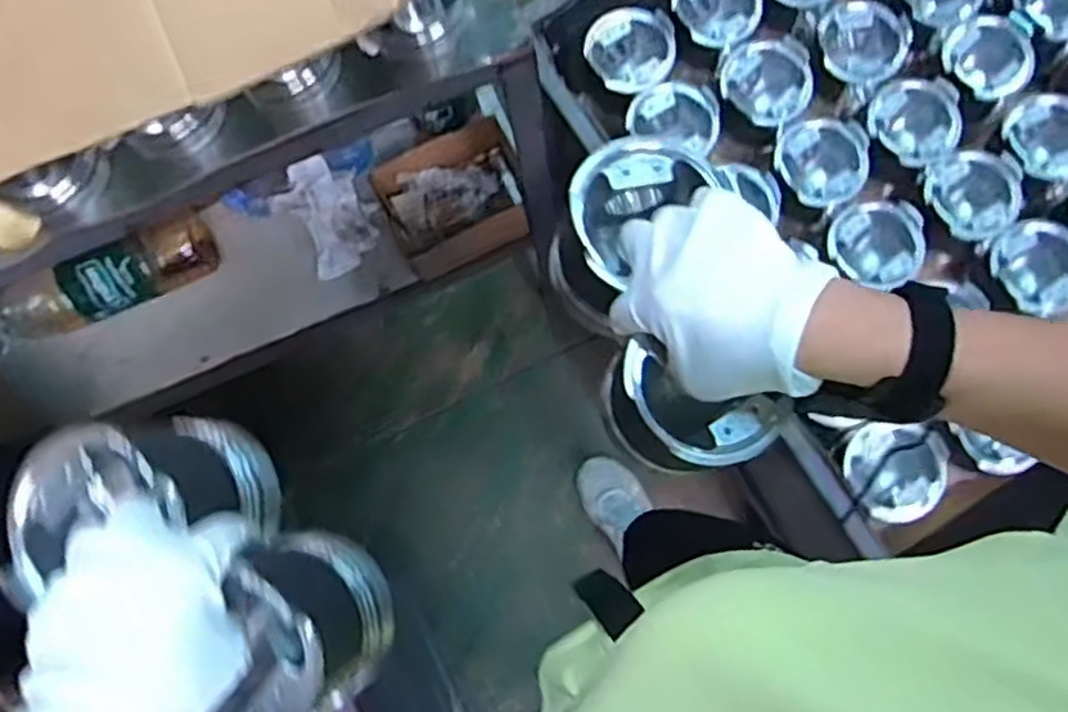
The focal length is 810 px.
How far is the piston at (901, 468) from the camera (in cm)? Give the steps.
Endpoints: (842, 472), (949, 472)
True size ~ 10.7 cm
Size in the image = 949 - 842 = 107 px
Distance from the camera = focal length * true size / size in the image = 810 * 10.7 / 107 = 81.0 cm
